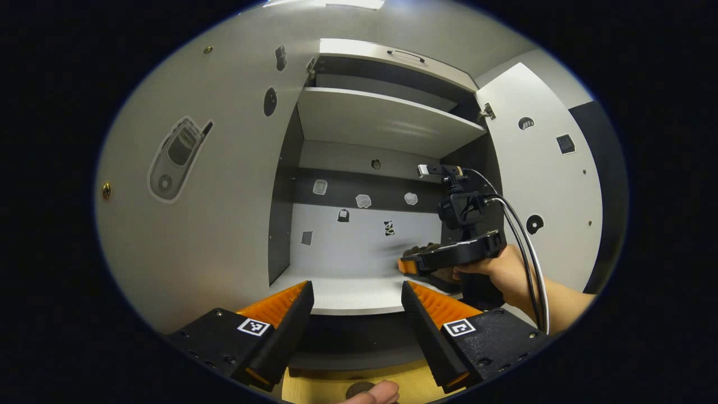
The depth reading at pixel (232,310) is 10.0 centimetres.
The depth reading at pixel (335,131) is 45.9 centimetres.
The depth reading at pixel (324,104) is 33.6 centimetres.
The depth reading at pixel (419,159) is 56.6 centimetres.
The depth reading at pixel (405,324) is 39.0 centimetres.
